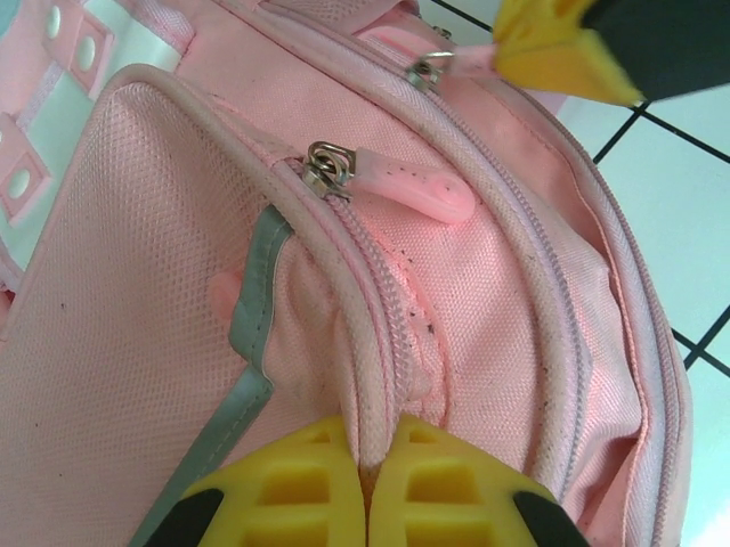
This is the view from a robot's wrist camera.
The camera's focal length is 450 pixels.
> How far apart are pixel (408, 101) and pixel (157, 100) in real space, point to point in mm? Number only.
65
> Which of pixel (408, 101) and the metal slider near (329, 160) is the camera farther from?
pixel (408, 101)
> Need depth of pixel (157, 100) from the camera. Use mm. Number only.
111
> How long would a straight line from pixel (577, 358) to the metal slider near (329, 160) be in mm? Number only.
69
